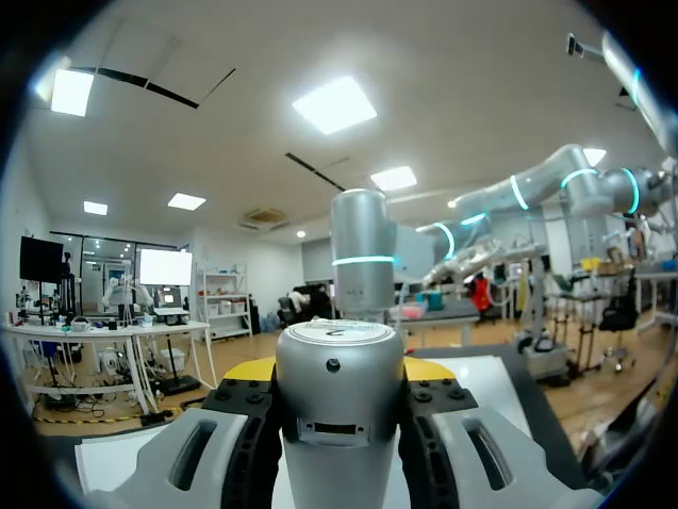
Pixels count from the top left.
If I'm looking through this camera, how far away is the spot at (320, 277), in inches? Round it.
226 in
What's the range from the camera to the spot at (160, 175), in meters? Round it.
2.24 m
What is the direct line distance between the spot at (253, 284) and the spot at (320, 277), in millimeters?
1710 mm
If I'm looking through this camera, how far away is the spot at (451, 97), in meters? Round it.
1.58 m
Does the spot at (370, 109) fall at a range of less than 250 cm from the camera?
yes
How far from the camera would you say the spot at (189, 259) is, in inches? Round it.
81 in
